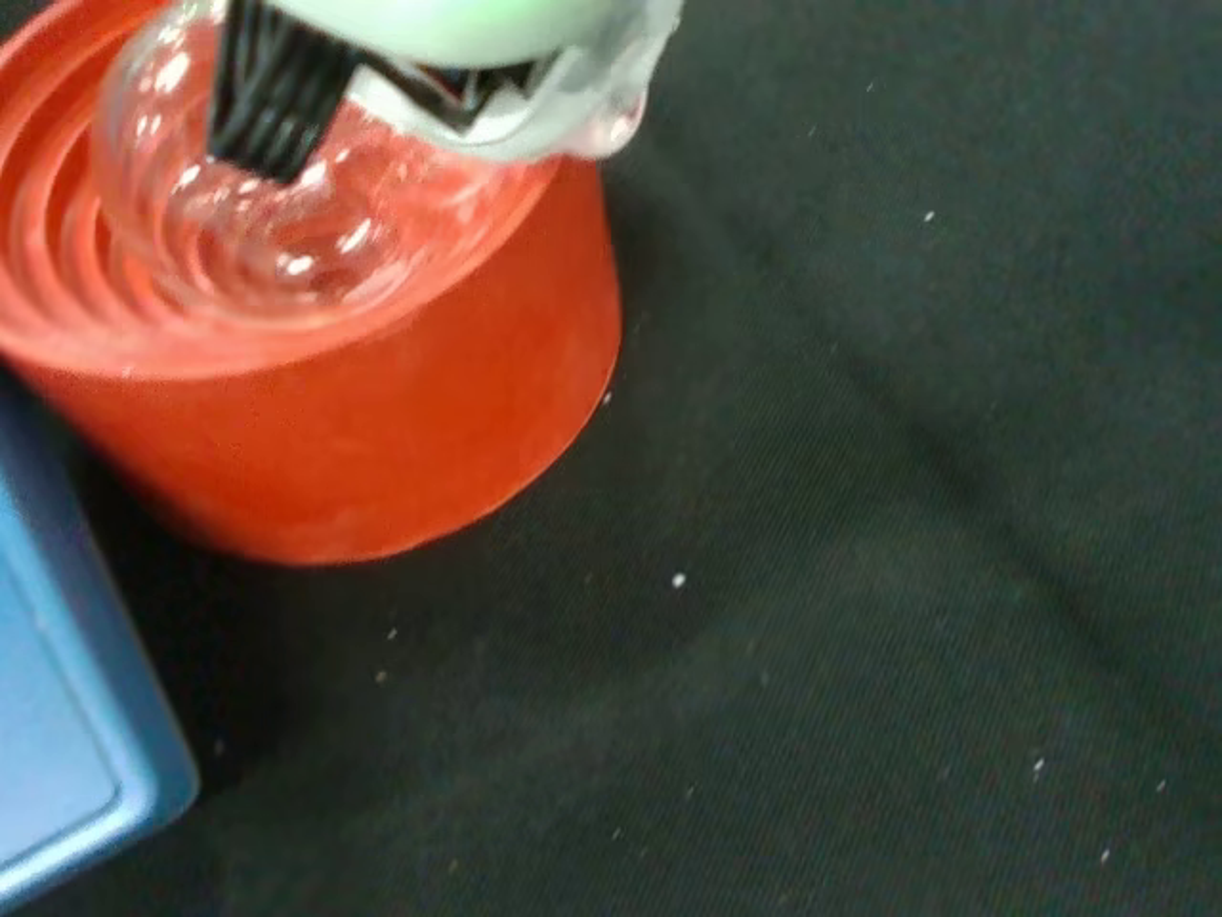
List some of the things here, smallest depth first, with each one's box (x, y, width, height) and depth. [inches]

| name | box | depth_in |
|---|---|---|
| blue plastic box | [0, 373, 199, 540] | 5.3 |
| red plastic container | [0, 0, 621, 564] | 6.2 |
| clear plastic ball | [92, 0, 437, 325] | 6.6 |

